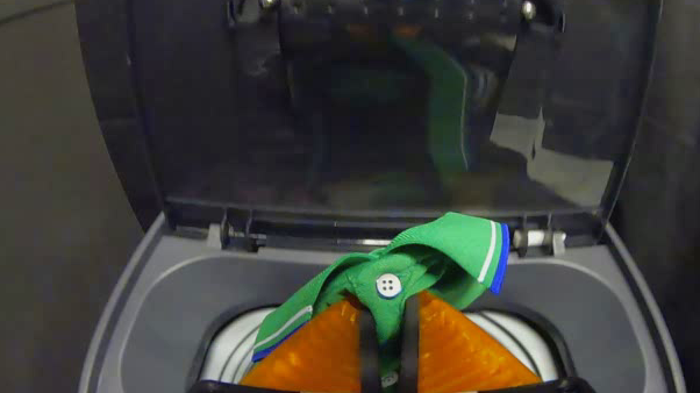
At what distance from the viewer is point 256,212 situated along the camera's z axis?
30.7 cm

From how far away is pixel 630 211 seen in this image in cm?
65.0

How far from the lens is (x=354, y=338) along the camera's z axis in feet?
0.37

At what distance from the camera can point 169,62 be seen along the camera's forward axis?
23.5cm

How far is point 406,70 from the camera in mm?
220

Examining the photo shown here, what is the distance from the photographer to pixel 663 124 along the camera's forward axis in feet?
1.77

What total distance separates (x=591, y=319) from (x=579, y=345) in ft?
0.11

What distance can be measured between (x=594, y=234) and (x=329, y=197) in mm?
230

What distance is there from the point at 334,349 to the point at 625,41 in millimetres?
265

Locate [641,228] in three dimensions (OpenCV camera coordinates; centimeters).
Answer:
(59.4, 10.4, 62.3)

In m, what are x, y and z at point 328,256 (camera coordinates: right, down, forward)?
(-0.017, 0.054, 0.293)

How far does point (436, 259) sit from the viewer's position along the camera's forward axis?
14.7 centimetres

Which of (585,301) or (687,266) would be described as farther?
(687,266)

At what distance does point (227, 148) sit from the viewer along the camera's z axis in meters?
0.28

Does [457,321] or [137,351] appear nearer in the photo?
[457,321]

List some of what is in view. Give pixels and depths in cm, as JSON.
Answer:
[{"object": "green garment", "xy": [409, 264], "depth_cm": 14.5}, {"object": "washer", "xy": [631, 358], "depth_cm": 20.5}, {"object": "top-loading washing machine", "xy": [156, 334], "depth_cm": 26.3}]

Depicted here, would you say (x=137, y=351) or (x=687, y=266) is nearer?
(x=137, y=351)

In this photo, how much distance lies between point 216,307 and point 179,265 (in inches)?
2.54
